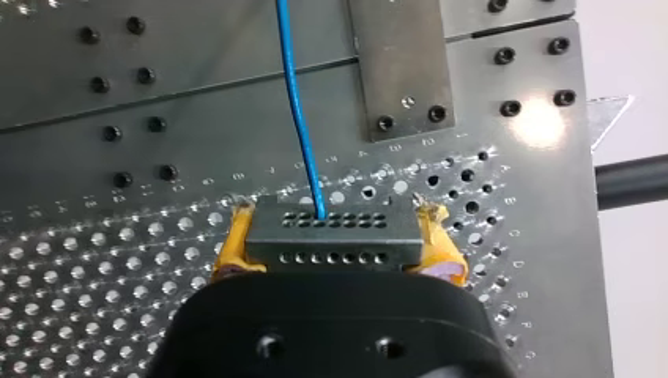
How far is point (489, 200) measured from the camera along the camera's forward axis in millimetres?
288

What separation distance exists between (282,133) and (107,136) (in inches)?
4.43

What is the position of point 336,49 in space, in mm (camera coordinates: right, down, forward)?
(2, -87, 282)

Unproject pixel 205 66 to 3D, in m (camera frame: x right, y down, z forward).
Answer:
(-0.078, -0.079, 0.291)

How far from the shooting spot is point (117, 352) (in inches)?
12.78

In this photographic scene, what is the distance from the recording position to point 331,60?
284 mm

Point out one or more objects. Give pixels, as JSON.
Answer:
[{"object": "connector", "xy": [331, 237]}]

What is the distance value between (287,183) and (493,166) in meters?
0.127

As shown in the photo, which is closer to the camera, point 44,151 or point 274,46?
point 274,46

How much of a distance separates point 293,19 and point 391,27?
0.058 metres

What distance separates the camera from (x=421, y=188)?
291 millimetres

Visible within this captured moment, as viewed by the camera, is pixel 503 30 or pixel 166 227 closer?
pixel 503 30

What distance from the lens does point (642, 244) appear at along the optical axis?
0.314 m

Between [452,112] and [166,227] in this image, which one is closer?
[452,112]

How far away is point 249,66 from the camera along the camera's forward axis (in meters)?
0.288

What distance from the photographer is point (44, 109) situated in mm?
303

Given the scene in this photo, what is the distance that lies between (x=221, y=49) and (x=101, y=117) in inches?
3.51

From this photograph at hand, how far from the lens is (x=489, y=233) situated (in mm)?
291
